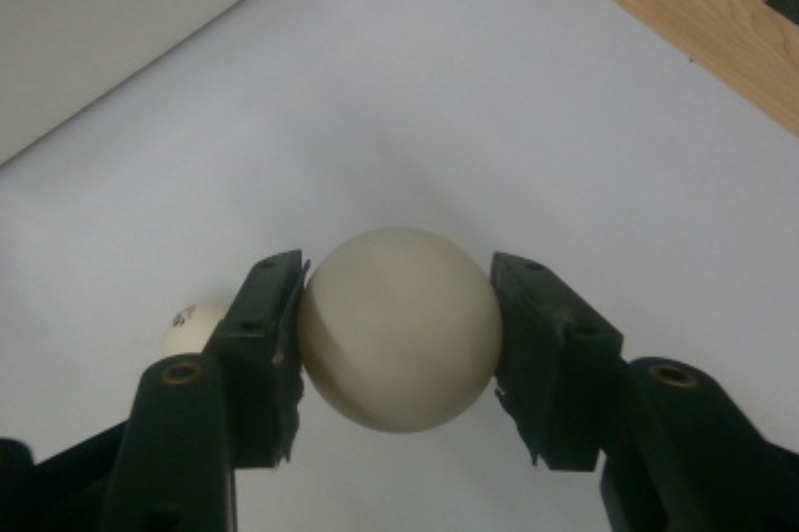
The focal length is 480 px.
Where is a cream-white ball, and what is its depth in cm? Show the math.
Pixel: (400, 329)
Edge pixels: (400, 229), (400, 433)
Span in pixels = 433 − 229 = 204 px
True span ≈ 3.9 cm
Distance from the camera = focal length × true span ÷ span in pixels = 480 × 3.9 ÷ 204 = 9.2 cm
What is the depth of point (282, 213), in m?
0.25
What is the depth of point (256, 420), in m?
0.08
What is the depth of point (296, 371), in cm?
9.0
